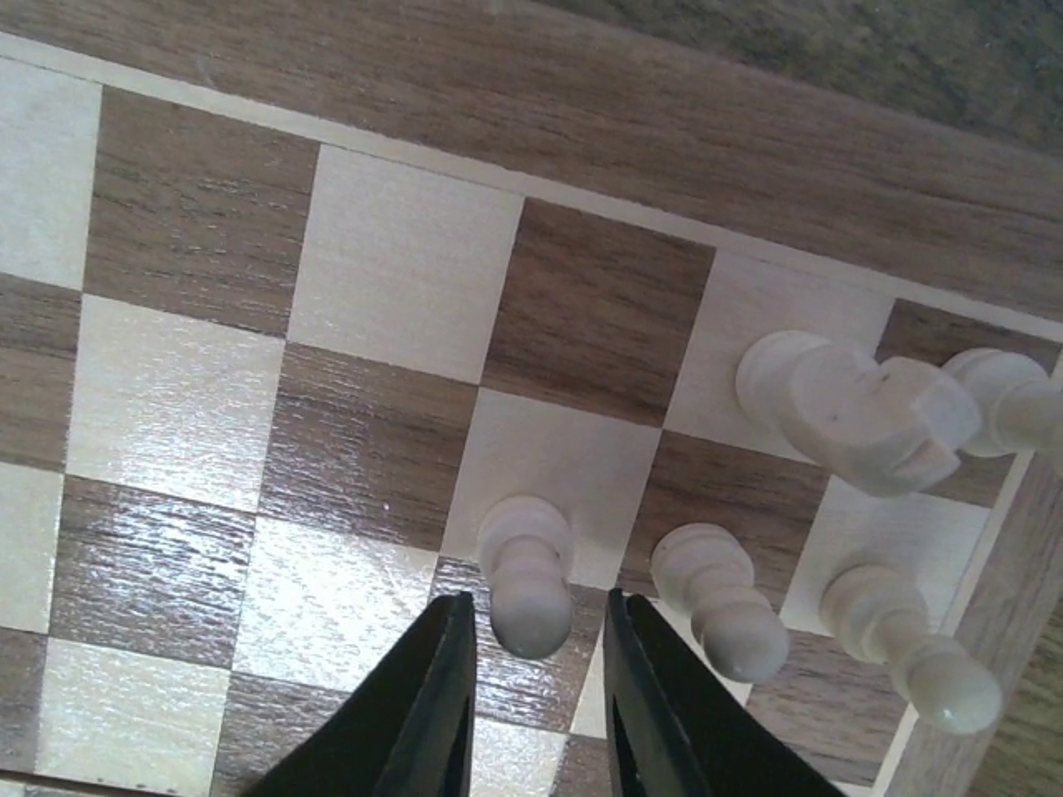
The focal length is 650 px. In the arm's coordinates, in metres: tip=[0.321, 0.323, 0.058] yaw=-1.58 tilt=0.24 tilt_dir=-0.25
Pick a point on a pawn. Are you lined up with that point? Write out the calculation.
Pawn: at (700, 565)
Going straight down, the gripper lands at: (539, 632)
Error right in the picture ≈ 0.026 m
Error up in the picture ≈ 0.006 m
Picture right, in the arm's axes = (cos(yaw), sin(yaw)) = (cos(-1.58), sin(-1.58)) = (-0.009, -1.000)
Picture up, in the arm's axes = (-sin(yaw), cos(yaw)) = (1.000, -0.009)
Move = error right × picture right + error up × picture up = 0.026 × (-0.009, -1.000) + 0.006 × (1.000, -0.009) = (0.006, -0.026) m
Goal = tip + move = (0.321, 0.323) + (0.006, -0.026) = (0.327, 0.297) m
Distance to move = √(0.006² + (-0.026)²) = 0.027 m
Lined up (within 0.02 m)? 0.027 ≥ 0.02, so no
